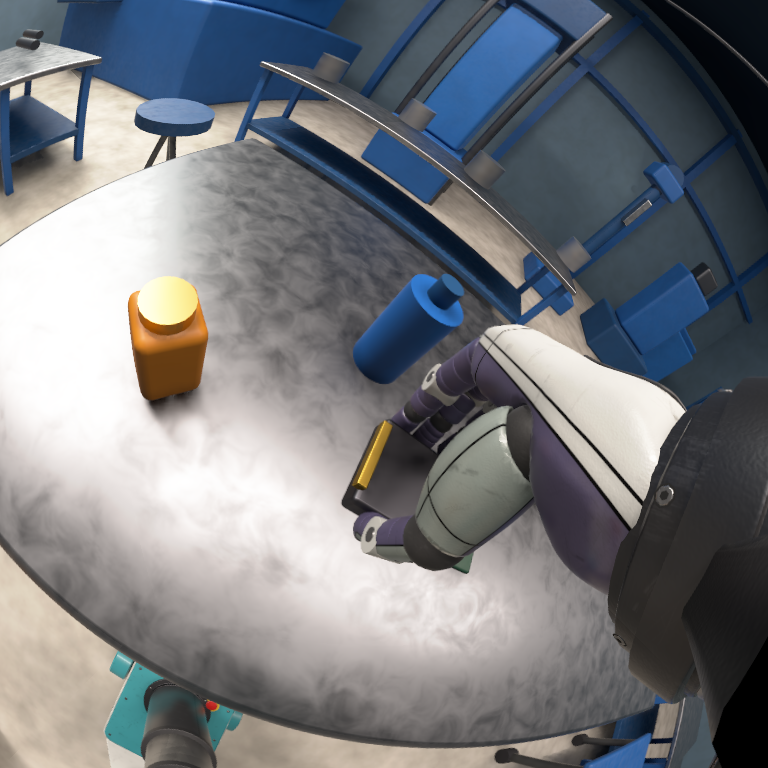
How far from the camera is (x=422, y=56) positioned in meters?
4.311

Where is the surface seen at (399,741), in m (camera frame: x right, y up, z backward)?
(0.022, -0.513, -0.279)

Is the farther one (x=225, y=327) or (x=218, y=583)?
(x=225, y=327)

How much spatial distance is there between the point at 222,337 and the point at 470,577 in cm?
56.0

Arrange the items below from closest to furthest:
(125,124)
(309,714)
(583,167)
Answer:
(309,714) < (125,124) < (583,167)

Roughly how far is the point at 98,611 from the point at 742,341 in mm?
10536

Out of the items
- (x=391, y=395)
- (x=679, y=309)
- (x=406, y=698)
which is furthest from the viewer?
(x=679, y=309)

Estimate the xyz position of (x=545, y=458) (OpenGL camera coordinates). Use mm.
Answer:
(34, -16, -63)

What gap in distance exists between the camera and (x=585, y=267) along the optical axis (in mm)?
6121

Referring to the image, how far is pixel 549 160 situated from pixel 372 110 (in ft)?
17.337

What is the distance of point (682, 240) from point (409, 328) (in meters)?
8.462

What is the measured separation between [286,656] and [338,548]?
6.50 inches

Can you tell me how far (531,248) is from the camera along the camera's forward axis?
6.698 ft

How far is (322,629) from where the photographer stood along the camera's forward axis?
0.336m

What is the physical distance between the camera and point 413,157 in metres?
3.119

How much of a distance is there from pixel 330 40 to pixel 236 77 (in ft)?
5.466

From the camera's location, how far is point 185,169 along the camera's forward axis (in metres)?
0.578

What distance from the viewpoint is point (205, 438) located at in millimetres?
381

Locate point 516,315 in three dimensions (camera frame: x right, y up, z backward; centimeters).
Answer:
(110.3, 57.0, -258.6)

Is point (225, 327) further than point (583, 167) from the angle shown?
No

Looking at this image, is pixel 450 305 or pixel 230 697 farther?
pixel 450 305

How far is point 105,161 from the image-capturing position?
136.3 centimetres

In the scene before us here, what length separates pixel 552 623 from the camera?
52.6cm
